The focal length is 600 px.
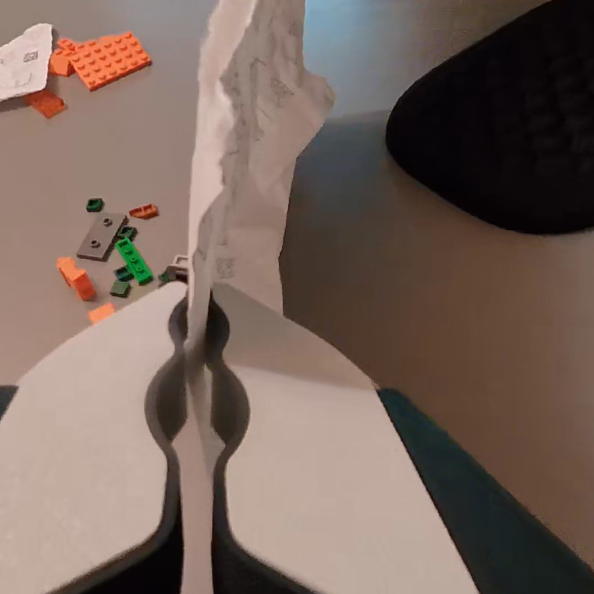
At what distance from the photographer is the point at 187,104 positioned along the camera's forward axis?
15.19 inches

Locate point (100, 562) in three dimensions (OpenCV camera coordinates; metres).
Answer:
(-0.022, 0.030, 0.063)

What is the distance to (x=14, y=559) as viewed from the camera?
62 mm

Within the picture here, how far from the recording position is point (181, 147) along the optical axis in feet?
1.18

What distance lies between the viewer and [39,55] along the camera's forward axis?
42.5cm

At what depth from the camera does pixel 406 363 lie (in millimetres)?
261

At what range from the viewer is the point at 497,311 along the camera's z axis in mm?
276

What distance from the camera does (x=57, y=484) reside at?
7.2cm

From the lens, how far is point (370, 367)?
0.26 m

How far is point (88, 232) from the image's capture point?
314 millimetres
